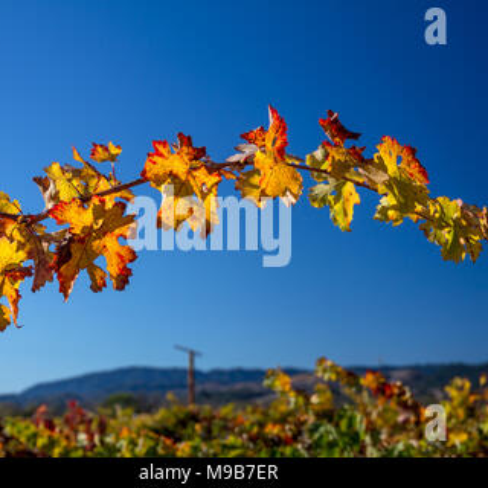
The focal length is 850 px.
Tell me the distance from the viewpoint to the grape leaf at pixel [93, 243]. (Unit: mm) 958 millimetres
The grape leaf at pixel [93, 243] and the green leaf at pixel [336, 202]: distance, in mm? 289 millimetres
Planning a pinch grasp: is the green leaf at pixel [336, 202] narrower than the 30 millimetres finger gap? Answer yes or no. no
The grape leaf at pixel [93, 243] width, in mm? 105 millimetres
